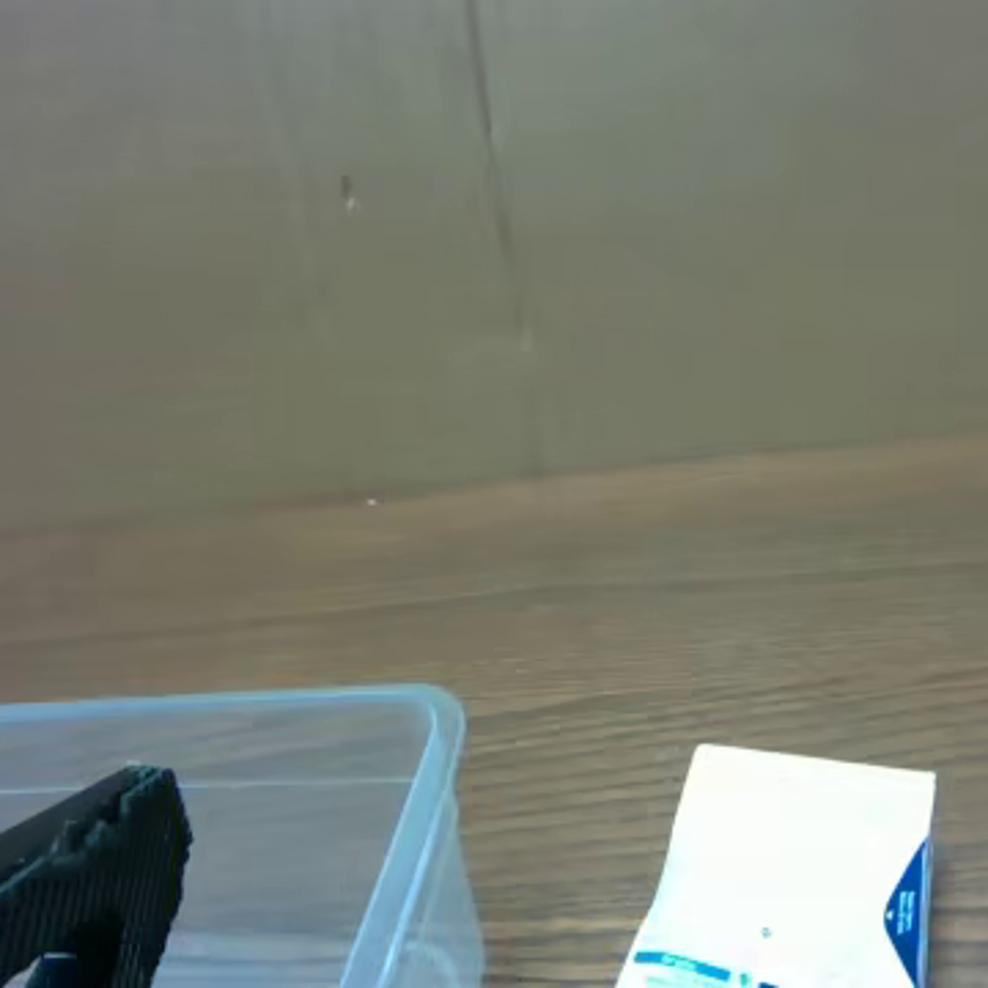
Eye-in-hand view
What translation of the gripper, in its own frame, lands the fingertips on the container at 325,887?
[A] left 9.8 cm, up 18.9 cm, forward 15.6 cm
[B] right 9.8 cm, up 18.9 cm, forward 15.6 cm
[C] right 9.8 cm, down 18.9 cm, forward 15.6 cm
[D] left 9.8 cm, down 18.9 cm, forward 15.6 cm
D
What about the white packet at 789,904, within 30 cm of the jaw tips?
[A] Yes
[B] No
A
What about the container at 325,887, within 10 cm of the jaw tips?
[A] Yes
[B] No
B
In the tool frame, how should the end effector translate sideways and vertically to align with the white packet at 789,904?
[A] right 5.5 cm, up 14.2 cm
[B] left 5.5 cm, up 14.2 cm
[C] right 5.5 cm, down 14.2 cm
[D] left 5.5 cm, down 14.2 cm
C
